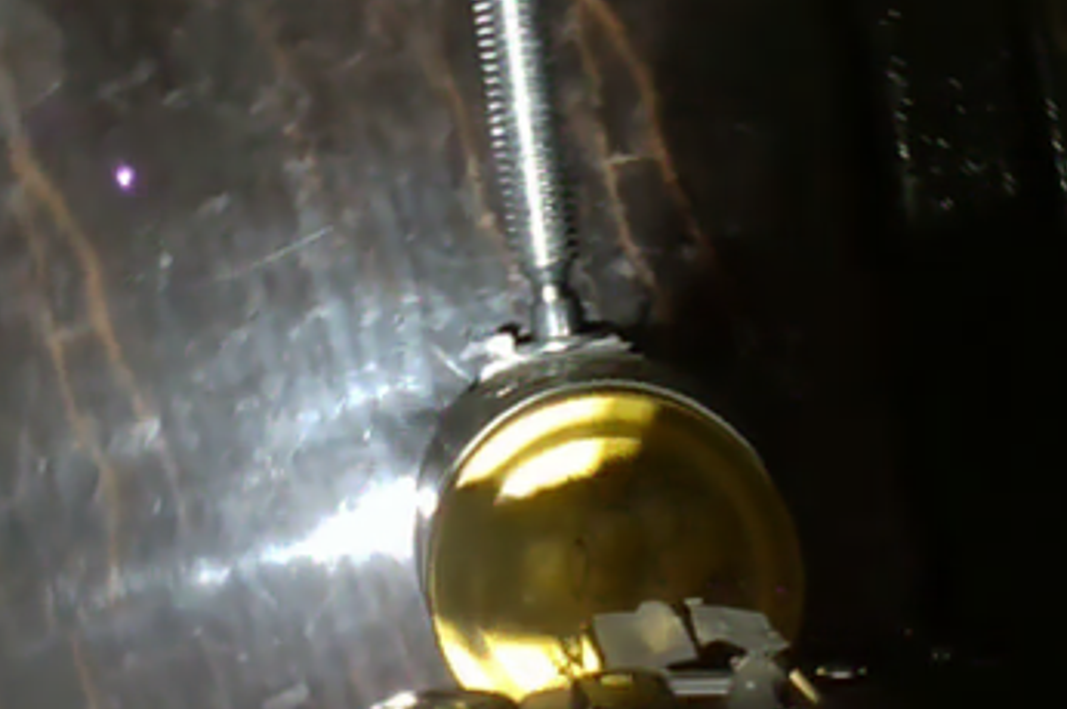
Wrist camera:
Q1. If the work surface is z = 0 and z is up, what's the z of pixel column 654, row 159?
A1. Measured up from the work surface, pixel column 654, row 159 is at 0.0 cm.

